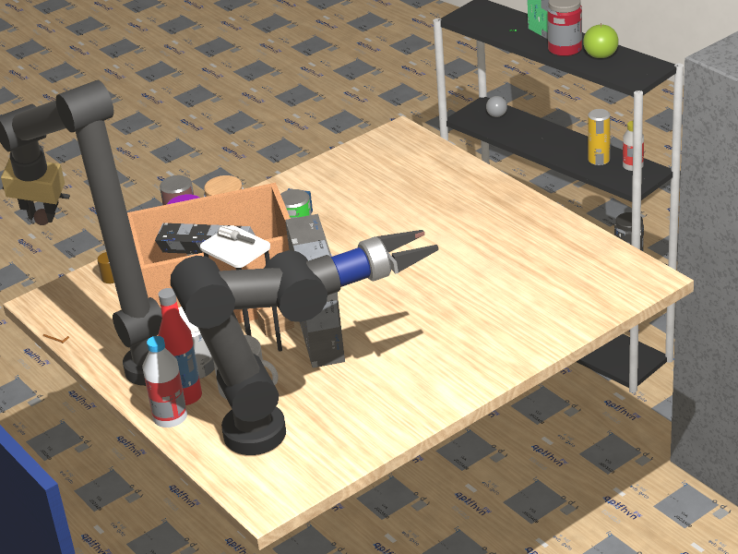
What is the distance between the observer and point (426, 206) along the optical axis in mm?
3484

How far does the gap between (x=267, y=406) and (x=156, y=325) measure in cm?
30.3

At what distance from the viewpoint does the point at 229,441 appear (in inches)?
113.88

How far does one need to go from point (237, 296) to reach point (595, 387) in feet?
5.927

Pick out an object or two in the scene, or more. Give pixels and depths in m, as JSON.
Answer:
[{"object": "bottle", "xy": [180, 344], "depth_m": 2.939}]

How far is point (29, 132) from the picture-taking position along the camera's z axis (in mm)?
3014

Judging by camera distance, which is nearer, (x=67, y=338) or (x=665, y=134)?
(x=67, y=338)

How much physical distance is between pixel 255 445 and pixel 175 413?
0.176m

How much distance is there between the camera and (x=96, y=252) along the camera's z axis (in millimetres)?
5005

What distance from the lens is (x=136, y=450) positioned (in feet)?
13.970

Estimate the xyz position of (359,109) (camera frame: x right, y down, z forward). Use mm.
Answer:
(-32, -560, 5576)

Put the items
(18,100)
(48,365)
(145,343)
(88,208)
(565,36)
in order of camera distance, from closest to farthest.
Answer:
(145,343) < (565,36) < (48,365) < (88,208) < (18,100)

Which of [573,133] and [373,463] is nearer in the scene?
[373,463]

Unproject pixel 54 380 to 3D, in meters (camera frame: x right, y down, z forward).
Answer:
(-0.851, 0.281, 4.516)

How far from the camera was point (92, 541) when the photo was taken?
4.000 metres

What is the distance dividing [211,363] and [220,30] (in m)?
3.240

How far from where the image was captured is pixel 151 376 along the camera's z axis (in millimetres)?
2905

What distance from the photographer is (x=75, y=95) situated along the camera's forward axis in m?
2.791
